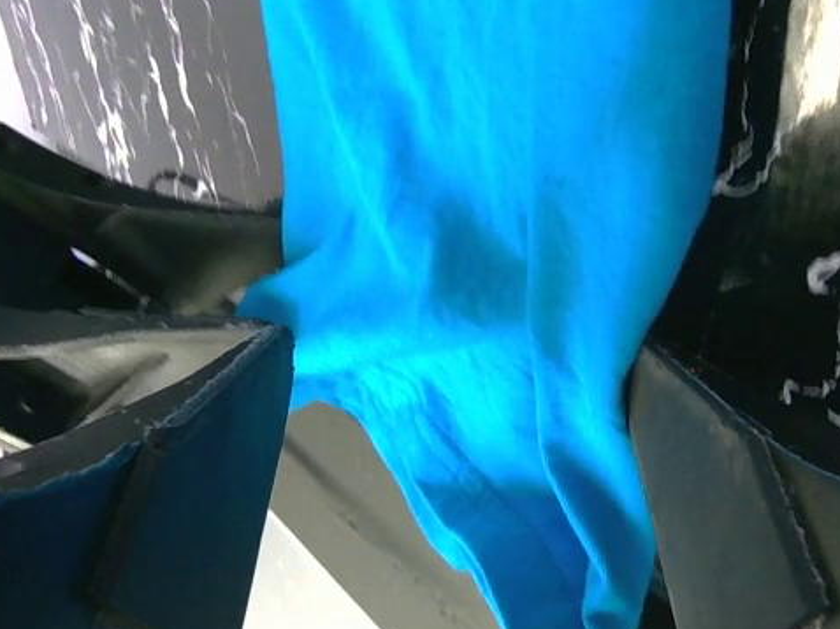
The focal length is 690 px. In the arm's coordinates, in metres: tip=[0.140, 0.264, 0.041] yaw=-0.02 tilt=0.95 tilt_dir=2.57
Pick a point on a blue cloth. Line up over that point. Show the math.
Blue cloth: at (498, 0)
Where the gripper would land: (503, 321)
Gap right in the image: about -0.006 m
Gap up in the image: about 0.068 m
Image right, in the arm's axes = (cos(yaw), sin(yaw)) = (cos(-0.02), sin(-0.02)) = (1.000, -0.020)
Image up, in the arm's axes = (-sin(yaw), cos(yaw)) = (0.020, 1.000)
Move = gap right * image right + gap up * image up = -0.006 * (1.000, -0.020) + 0.068 * (0.020, 1.000) = (-0.005, 0.068) m
Target = tip + move = (0.140, 0.264) + (-0.005, 0.068) = (0.135, 0.332) m
Length of the move = sqrt((-0.005)^2 + 0.068^2) = 0.068 m
Lined up before the move (within 0.02 m)? 0.068 >= 0.02, so no
